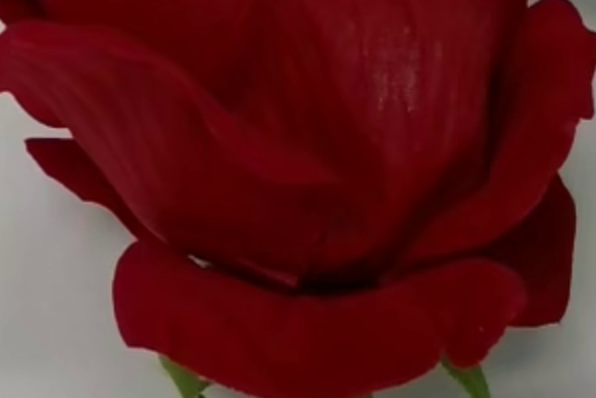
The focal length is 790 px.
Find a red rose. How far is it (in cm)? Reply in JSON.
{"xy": [293, 153], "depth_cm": 8.7}
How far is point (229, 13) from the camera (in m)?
0.085
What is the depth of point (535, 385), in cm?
14.0
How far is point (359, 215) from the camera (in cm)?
9.2
